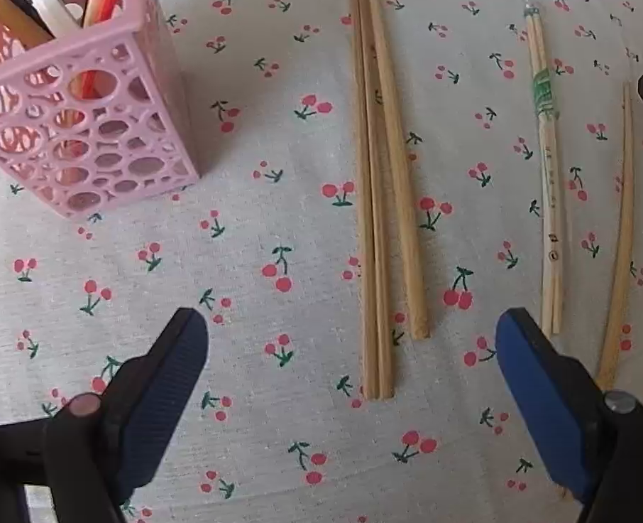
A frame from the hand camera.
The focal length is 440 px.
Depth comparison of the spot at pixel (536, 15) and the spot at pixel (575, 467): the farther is the spot at pixel (536, 15).
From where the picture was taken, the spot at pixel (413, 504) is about 15.5 cm away.
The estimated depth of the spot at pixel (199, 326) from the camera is 11.3 cm.
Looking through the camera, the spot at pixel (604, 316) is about 17.4 cm away.
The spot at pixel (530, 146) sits 19.6 cm from the camera.
